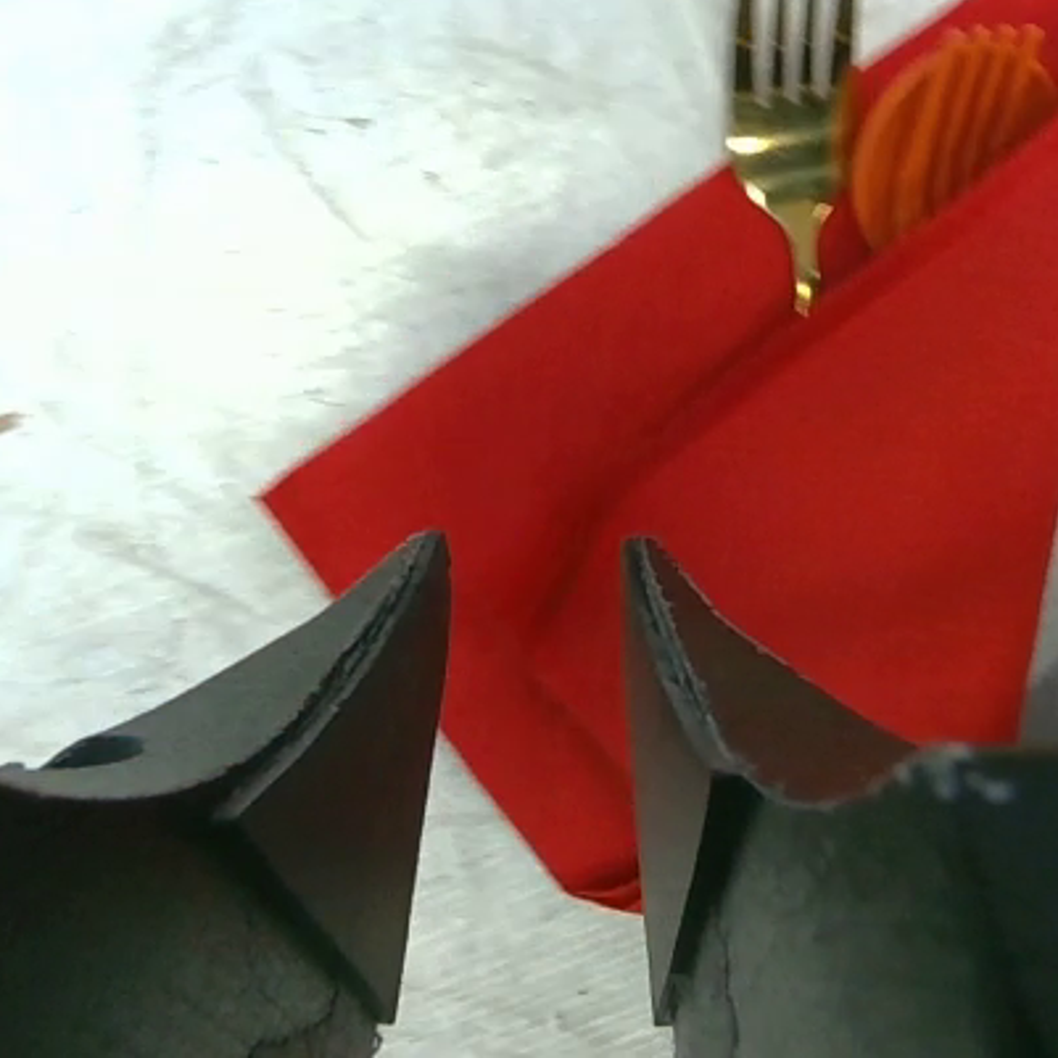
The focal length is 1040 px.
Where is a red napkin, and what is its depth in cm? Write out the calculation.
Pixel: (850, 465)
Edges: (694, 190), (1027, 662)
Size in pixels = √((1027 − 694)² + (662 − 190)²) = 578 px
Real size ≈ 11.2 cm
Distance = focal length × real size / size in pixels = 1040 × 11.2 / 578 = 20.2 cm
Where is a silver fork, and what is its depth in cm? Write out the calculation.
Pixel: (784, 149)
Edges: (734, 90), (840, 97)
Size in pixels = √((840 − 734)² + (97 − 90)²) = 106 px
Real size ≈ 2.0 cm
Distance = focal length × real size / size in pixels = 1040 × 2.0 / 106 = 19.6 cm
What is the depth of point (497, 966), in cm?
22.1
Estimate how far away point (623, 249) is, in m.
0.20
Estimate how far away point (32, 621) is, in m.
0.20
